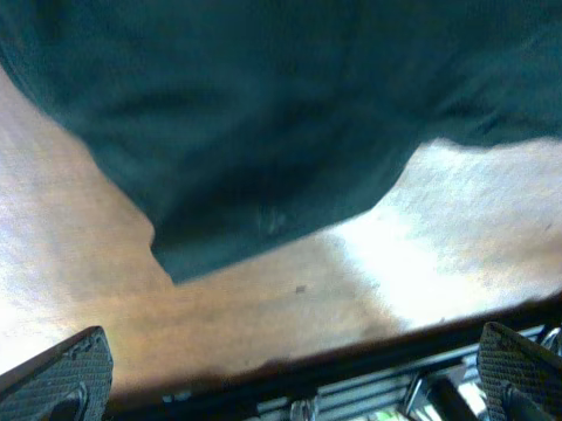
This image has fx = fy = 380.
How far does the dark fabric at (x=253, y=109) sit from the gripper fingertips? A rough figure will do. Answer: approximately 10 cm
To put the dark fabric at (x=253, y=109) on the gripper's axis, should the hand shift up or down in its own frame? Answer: up
